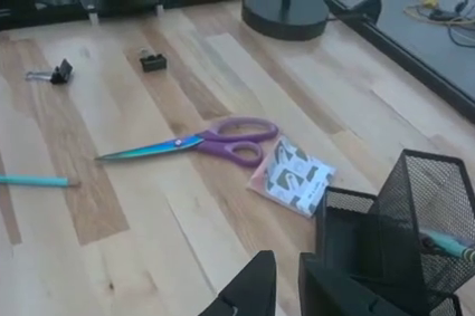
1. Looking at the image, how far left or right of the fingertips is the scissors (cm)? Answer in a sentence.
The off-center distance of the scissors from the gripper centerline is 6.3 cm left.
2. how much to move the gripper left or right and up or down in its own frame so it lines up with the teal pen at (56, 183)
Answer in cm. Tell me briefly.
Move 20.9 cm left and 5.3 cm down.
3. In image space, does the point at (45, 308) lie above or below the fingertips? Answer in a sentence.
The point at (45, 308) appears below the fingertips in the camera image.
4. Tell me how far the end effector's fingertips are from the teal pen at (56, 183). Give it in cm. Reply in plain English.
Straight-line range from the fingertips to the teal pen at (56, 183): 33.1 cm.
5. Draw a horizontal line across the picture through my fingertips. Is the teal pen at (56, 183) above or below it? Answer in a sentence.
In the picture, the teal pen at (56, 183) is above the fingertips.
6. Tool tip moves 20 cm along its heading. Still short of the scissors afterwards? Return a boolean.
true
